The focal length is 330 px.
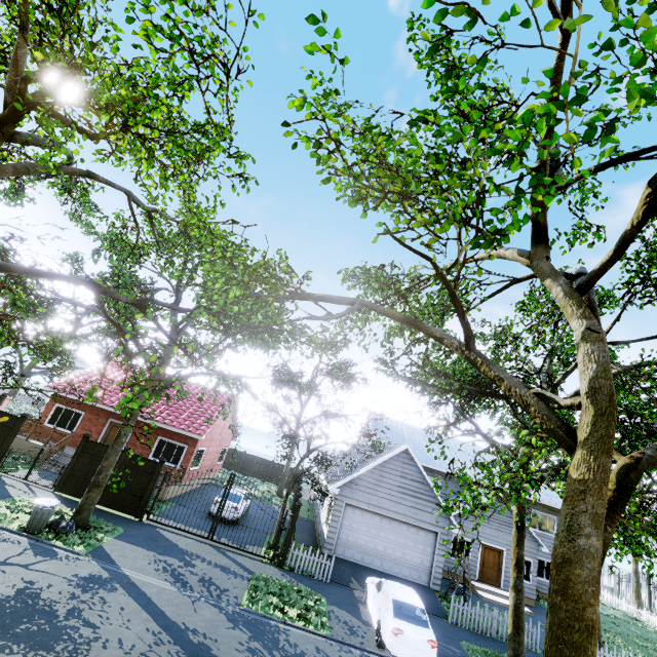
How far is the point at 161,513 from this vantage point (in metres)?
16.2

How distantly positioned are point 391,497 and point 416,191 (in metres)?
16.8

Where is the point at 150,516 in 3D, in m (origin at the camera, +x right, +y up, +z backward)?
(-8.37, -8.85, -15.43)

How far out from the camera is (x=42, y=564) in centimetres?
950

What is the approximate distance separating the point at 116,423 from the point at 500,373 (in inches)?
918

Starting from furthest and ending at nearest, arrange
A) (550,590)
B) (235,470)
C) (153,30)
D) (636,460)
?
(235,470)
(153,30)
(636,460)
(550,590)

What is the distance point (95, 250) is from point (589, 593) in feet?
51.3

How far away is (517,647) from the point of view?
1173 centimetres

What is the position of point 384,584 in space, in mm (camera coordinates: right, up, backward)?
(2261, -10349, -13273)

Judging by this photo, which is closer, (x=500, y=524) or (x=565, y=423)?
(x=565, y=423)

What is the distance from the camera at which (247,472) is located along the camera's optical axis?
3641 centimetres

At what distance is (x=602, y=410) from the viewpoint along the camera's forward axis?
4.25 meters

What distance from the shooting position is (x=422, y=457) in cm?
2583

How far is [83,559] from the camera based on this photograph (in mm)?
10438

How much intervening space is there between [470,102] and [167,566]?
600 inches

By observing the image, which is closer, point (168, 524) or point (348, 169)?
point (348, 169)

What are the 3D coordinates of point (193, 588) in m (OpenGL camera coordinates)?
(-4.42, -8.52, -10.75)

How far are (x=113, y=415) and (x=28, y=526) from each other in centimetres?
1093

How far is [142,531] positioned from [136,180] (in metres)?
13.7

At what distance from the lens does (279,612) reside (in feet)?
34.9

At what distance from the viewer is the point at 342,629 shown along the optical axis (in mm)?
11070

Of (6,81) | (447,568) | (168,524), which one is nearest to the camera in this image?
(6,81)
